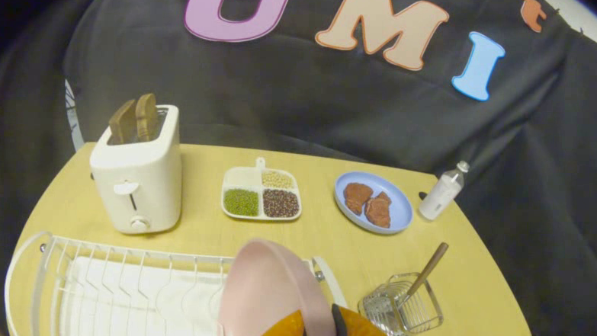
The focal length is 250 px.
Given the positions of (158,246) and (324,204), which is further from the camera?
(324,204)

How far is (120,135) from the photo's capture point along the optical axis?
0.325 m

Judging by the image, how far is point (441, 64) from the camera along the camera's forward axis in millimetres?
697

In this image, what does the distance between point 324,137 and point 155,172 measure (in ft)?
2.046

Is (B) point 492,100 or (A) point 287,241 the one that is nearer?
(A) point 287,241

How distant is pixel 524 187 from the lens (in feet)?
2.634

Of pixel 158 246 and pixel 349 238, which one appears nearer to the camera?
pixel 158 246

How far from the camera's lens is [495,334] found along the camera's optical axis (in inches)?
11.53

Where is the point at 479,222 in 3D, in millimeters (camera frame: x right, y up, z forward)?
(927, -277, 1014)

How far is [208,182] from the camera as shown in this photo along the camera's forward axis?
1.788 feet

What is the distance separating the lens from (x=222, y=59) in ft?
2.154

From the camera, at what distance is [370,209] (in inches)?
22.41

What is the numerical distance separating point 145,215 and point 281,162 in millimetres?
403

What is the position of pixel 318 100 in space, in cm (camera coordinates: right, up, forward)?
(5.8, 25.2, 77.6)

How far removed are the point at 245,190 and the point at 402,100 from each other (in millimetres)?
623

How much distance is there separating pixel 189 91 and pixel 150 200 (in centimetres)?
50.3

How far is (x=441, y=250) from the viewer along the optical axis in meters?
0.301
